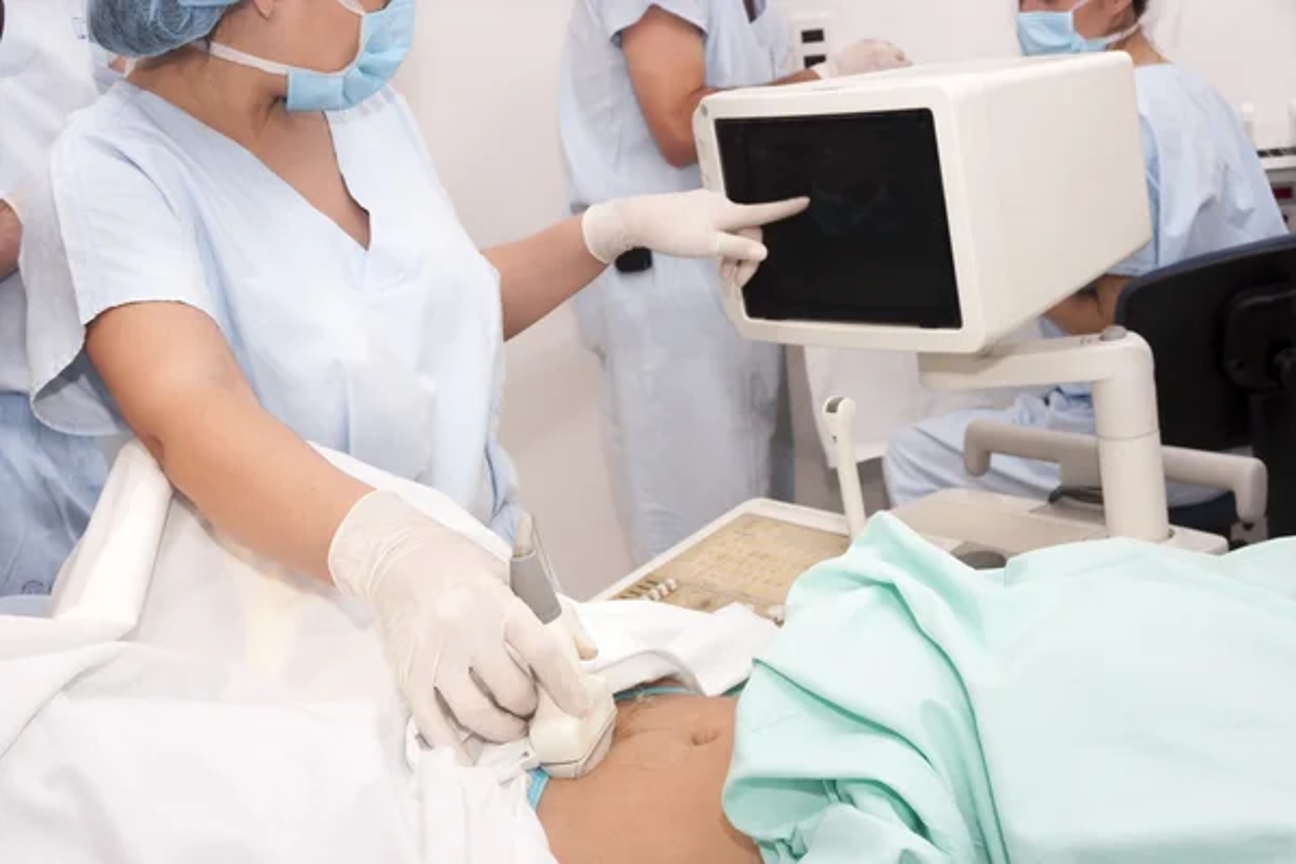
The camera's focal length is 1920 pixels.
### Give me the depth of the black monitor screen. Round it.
About 2.0 meters.

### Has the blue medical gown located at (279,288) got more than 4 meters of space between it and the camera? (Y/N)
N.

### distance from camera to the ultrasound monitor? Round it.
About 1.9 meters.

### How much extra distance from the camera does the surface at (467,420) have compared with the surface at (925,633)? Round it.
About 0.6 meters.

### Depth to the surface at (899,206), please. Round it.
About 1.9 meters.

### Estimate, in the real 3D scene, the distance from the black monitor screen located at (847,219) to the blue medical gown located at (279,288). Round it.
About 0.6 meters.

